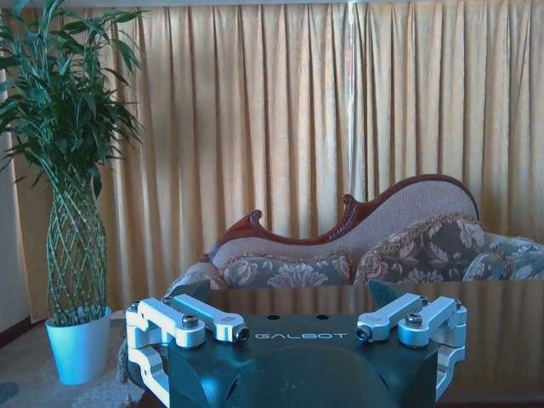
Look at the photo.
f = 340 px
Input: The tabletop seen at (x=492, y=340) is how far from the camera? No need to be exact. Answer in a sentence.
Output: That's 56 cm.
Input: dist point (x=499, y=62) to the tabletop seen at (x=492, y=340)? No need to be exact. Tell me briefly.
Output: roughly 272 cm
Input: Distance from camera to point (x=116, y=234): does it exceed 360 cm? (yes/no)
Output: No
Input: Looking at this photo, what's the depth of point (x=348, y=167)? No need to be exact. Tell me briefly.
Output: 253 cm, roughly.
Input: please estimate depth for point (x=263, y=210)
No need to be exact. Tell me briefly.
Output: Approximately 253 cm.
